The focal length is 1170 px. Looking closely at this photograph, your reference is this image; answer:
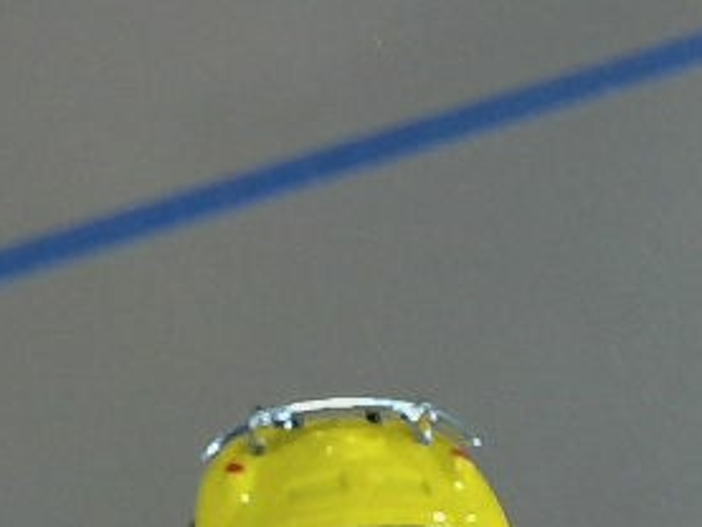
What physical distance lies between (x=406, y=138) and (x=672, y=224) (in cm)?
8.6

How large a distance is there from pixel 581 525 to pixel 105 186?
172mm

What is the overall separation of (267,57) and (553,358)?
125 mm

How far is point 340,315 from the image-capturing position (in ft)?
1.14

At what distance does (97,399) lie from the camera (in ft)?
1.10

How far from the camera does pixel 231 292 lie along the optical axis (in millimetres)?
343

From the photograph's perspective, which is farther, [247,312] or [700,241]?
[700,241]

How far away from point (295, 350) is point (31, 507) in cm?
8.7

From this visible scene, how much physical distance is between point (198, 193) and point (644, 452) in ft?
0.50

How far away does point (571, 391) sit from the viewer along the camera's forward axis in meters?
0.36

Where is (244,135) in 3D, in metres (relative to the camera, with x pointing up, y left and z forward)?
(0.038, 0.032, 0.347)

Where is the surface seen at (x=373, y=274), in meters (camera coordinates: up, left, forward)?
(-0.003, -0.007, 0.350)

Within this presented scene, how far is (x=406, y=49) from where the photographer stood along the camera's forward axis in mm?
357

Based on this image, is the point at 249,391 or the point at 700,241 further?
the point at 700,241

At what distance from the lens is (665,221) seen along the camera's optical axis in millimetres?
365

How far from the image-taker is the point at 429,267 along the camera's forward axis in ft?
1.16

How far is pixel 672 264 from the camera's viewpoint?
1.196 feet

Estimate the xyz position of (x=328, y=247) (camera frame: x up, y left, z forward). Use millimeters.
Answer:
(5, 7, 348)

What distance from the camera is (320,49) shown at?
1.157 feet

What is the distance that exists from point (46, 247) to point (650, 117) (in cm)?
18.8
